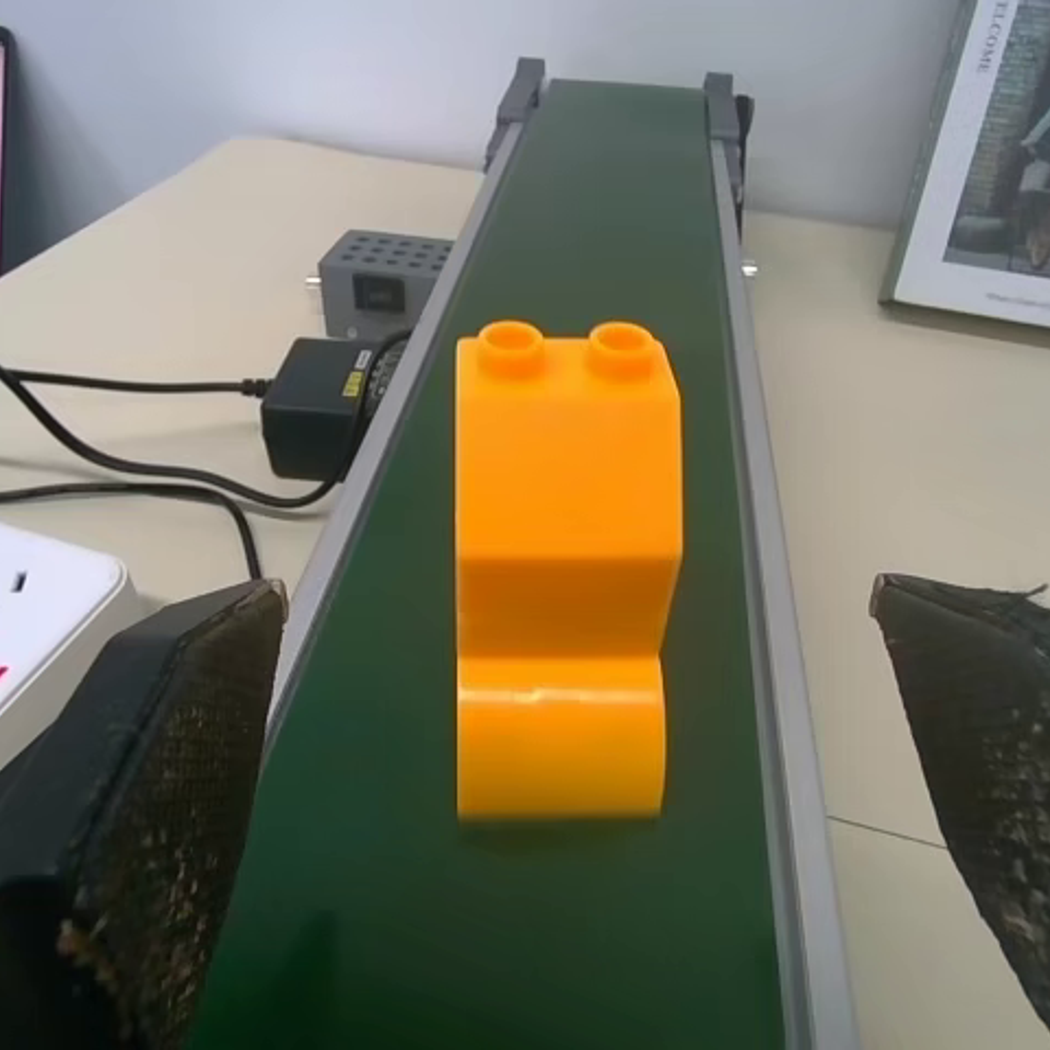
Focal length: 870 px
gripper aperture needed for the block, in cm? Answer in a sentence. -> The estimated width of the block is 2.8 centimetres.
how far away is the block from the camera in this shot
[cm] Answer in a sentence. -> Along the camera's viewing axis, the block is 10.8 centimetres out.
